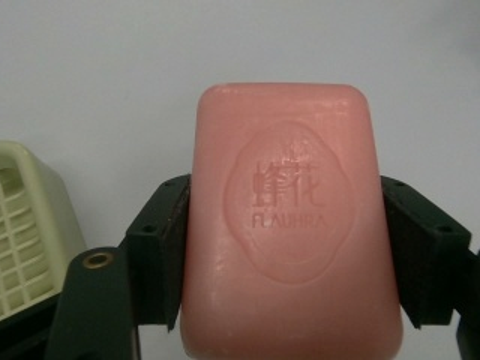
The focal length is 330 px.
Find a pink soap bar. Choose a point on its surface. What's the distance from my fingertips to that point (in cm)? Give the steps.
Where the fingertips would meet: pixel (273, 201), depth ≈ 11.4 cm
Pink soap bar: pixel (291, 296), depth ≈ 7.2 cm
Ahead = object depth - fingertip depth = 7.2 - 11.4 = -4.2 cm
Right of the fingertips ≈ 0.1 cm
Down from the fingertips ≈ 1.8 cm
Total distance = √(ahead² + right² + down²) = √((-4.2)² + 0.1² + 1.8²) = 4.6 cm
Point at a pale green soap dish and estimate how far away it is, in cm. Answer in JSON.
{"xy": [6, 242], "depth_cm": 15.9}
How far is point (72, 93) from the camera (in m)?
0.224
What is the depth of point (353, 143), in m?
0.085
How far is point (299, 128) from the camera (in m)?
0.085
